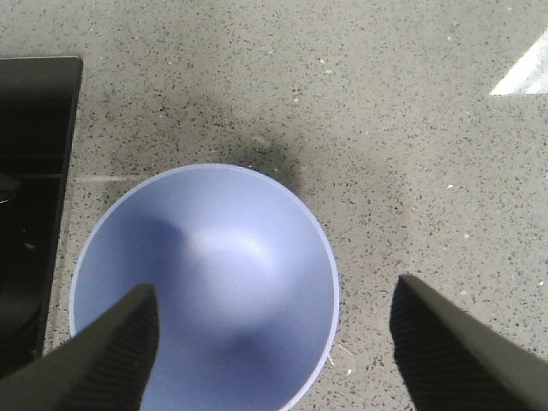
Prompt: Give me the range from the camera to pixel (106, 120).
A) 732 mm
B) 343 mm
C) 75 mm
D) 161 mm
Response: B) 343 mm

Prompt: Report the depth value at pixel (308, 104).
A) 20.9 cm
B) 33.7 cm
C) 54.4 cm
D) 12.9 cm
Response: B) 33.7 cm

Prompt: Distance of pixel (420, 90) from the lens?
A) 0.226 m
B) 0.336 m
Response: B) 0.336 m

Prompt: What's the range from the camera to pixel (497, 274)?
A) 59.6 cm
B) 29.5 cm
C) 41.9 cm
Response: B) 29.5 cm

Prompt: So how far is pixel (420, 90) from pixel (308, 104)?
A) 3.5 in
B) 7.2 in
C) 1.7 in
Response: A) 3.5 in

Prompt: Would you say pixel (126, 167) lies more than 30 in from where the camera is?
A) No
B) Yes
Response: A) No

